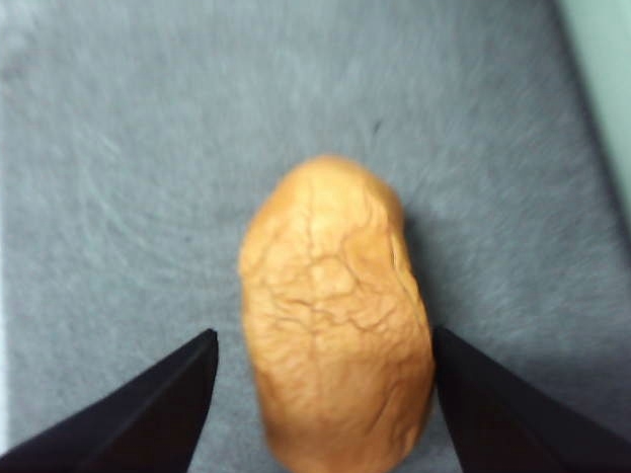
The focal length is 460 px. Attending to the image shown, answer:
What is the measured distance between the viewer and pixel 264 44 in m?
0.176

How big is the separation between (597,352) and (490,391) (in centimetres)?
8.6

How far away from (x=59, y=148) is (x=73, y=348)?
2.91 inches

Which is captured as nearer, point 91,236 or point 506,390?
point 506,390

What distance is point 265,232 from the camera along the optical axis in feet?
0.390

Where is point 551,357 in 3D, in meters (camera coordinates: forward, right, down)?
(0.149, 0.077, 0.040)

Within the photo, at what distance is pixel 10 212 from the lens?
0.556ft

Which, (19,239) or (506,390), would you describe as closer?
(506,390)

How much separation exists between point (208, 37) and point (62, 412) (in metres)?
0.145

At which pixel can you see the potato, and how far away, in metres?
(336, 316), 0.108 metres

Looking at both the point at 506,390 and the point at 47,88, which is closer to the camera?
the point at 506,390

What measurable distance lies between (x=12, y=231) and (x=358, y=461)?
0.145m

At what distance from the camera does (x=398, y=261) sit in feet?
0.367

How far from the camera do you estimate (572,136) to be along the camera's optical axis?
0.163 metres

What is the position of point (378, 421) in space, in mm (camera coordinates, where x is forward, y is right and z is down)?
(105, 14, 42)

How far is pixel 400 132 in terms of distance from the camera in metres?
0.167

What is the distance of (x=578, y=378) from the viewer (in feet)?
0.485

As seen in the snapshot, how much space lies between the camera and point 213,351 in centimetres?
11.9
